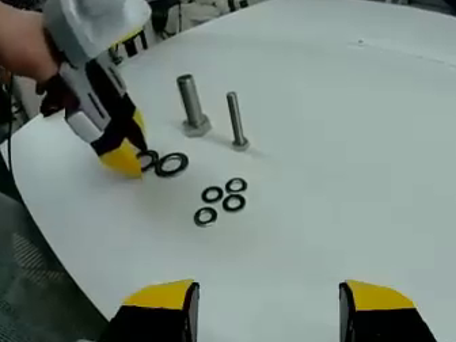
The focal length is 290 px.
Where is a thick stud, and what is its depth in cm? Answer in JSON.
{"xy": [193, 103], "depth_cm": 30.6}
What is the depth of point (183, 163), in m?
0.285
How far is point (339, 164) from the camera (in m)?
0.260
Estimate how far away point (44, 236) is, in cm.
22.4
